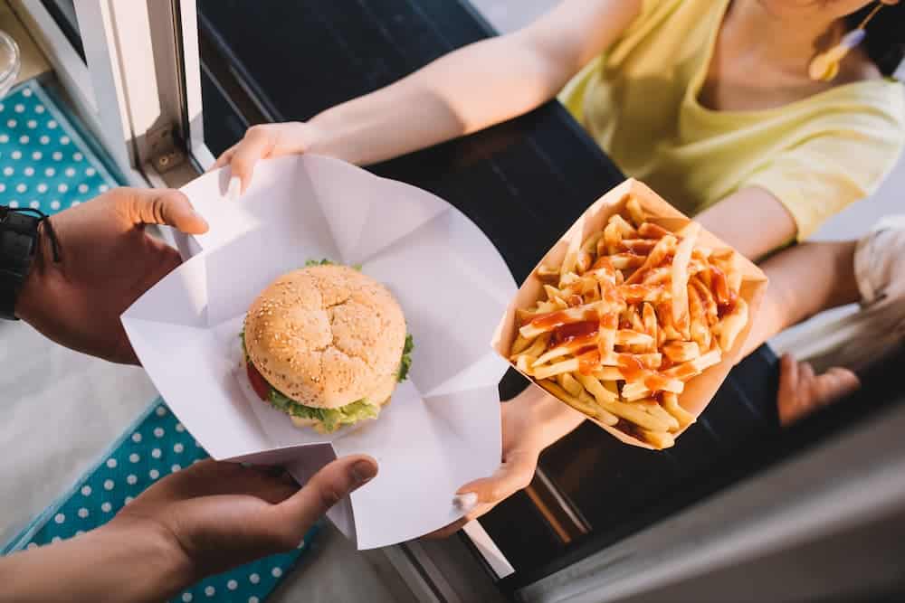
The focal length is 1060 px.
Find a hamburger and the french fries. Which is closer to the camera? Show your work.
Hamburger: at (325, 345), depth ≈ 72.4 cm
French fries: at (633, 324), depth ≈ 65.3 cm
Depths: 65.3 < 72.4
Closer to the camera: french fries
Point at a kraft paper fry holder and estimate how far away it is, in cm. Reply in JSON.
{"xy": [673, 222], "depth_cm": 71.0}
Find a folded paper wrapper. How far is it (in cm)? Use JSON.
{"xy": [388, 253], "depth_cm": 80.2}
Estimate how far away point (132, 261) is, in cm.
79.7
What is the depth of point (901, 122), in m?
0.761
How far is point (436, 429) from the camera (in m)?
0.758
